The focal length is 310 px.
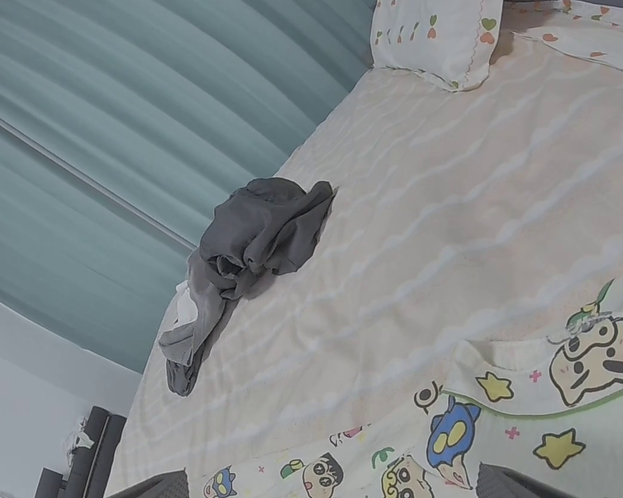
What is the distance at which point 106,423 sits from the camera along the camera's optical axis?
6.614ft

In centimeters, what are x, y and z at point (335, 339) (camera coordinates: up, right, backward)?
(-9.8, 2.6, -32.4)

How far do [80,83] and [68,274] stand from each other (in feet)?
4.180

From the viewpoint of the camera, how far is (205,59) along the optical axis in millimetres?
1286

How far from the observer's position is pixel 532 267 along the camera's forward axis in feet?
0.651

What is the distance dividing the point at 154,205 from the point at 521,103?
1.742 m

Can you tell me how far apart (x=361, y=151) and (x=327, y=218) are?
0.579 ft

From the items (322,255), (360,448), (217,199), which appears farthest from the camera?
(217,199)

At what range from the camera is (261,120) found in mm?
1446

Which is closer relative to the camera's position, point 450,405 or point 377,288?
point 450,405

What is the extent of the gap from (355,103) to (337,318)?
0.780m

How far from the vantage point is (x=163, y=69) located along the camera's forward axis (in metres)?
1.289

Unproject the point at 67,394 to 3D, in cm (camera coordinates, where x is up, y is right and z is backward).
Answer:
(-107.9, -206.1, -197.4)

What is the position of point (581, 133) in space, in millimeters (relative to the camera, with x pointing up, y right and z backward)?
(123, 245, -228)

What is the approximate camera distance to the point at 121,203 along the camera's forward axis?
1.628m

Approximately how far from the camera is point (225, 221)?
532 mm

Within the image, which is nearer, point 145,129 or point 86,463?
point 145,129

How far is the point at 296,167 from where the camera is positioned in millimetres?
1043

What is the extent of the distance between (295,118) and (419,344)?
4.604 feet

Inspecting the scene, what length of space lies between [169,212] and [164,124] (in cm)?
48.4

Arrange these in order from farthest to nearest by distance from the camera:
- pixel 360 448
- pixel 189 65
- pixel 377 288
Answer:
pixel 189 65
pixel 377 288
pixel 360 448

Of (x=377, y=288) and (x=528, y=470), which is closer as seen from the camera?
(x=528, y=470)

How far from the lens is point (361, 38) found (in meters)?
1.328
